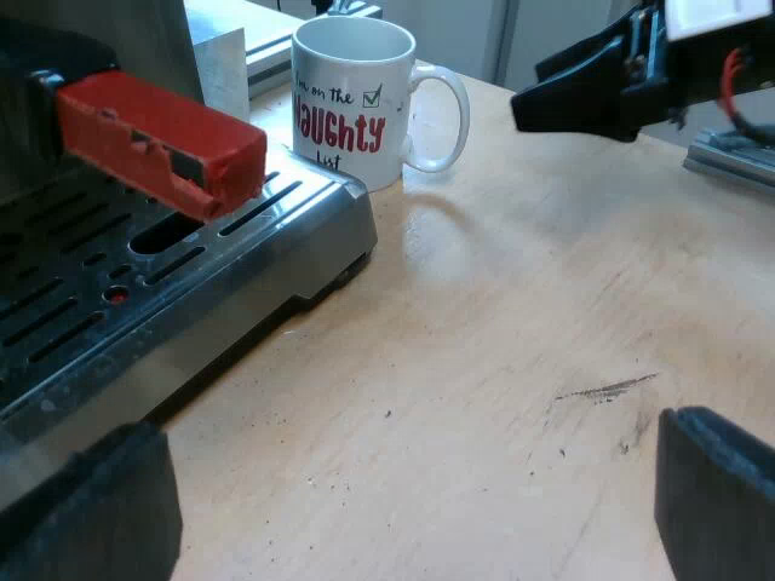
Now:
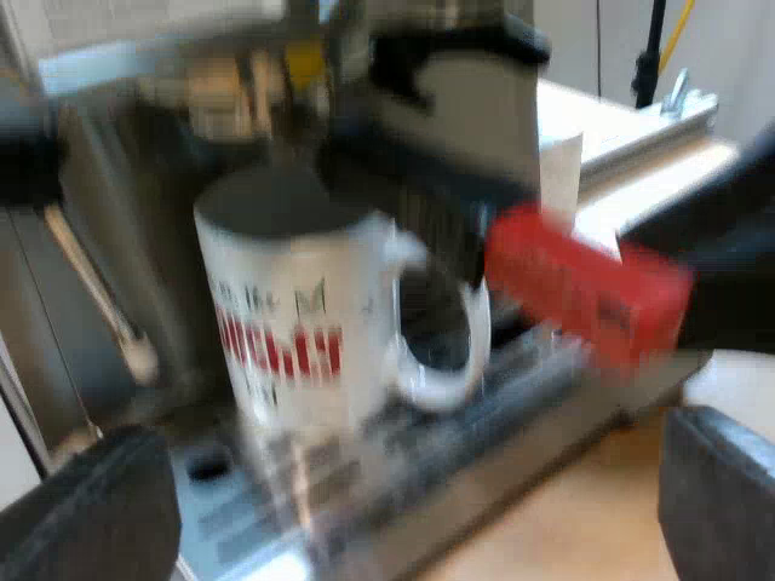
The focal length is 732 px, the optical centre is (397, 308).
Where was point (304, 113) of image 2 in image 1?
out of view
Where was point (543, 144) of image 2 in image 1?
[201, 40]
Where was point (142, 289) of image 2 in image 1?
out of view
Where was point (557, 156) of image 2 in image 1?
[218, 53]
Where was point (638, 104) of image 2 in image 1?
[319, 13]
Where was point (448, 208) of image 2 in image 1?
[10, 76]
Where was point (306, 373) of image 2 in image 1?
out of view
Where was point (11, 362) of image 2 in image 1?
out of view
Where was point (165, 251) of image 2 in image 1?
out of view
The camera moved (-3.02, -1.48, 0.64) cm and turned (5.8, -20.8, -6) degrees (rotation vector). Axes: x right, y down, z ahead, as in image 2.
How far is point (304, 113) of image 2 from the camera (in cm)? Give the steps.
In image 1: out of view, so can't triangulate
Depth by eye ~ 23.3 cm
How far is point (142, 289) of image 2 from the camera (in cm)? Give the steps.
In image 1: out of view, so can't triangulate
Depth by eye ~ 32.3 cm
